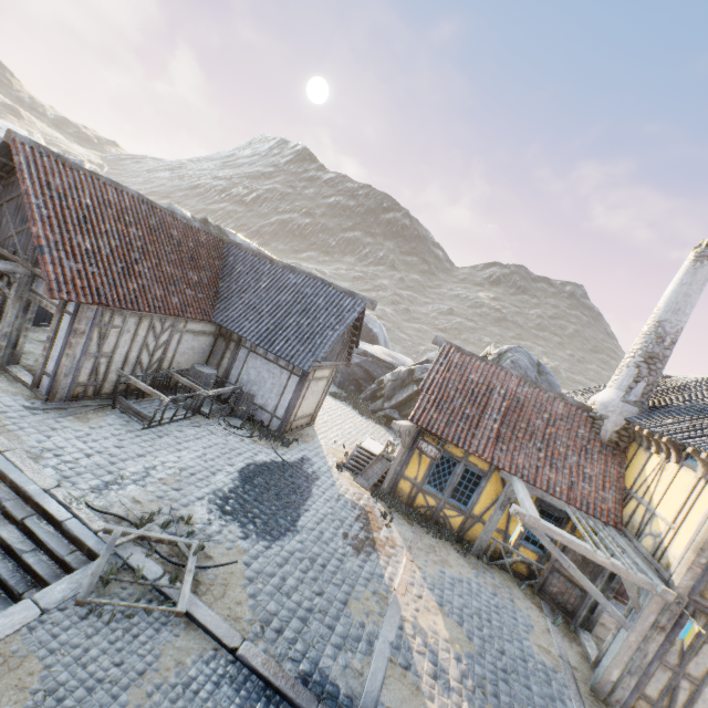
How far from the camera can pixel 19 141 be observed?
8617mm

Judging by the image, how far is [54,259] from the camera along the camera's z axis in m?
8.34

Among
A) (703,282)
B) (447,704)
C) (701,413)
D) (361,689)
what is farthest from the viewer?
(703,282)

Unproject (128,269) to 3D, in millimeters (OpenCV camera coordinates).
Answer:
(-6563, -2467, 10320)

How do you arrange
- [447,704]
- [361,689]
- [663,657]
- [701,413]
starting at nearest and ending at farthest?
[361,689] → [447,704] → [663,657] → [701,413]

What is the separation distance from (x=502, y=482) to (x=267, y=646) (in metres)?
8.23

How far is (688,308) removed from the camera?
37.2ft

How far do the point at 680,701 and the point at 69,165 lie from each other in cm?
1931

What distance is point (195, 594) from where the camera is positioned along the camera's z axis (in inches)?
239

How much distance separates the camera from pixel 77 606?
5164 mm

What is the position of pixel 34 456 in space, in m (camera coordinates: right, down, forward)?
(-6.70, 2.15, 7.43)

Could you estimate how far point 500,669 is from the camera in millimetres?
7355

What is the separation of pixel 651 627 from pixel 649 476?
3.86m

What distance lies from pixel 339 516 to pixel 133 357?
7843 mm

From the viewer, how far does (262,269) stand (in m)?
14.9

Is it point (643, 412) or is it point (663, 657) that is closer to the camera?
point (663, 657)

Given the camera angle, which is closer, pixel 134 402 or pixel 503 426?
pixel 134 402

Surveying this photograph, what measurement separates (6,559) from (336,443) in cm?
1062

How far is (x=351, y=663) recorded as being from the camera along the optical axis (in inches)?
240

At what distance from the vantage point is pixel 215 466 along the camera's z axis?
9.83 m

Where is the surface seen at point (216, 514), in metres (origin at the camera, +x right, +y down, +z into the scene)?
(-3.14, 3.67, 8.07)

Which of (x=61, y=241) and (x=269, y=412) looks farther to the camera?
(x=269, y=412)

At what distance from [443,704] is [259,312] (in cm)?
1174
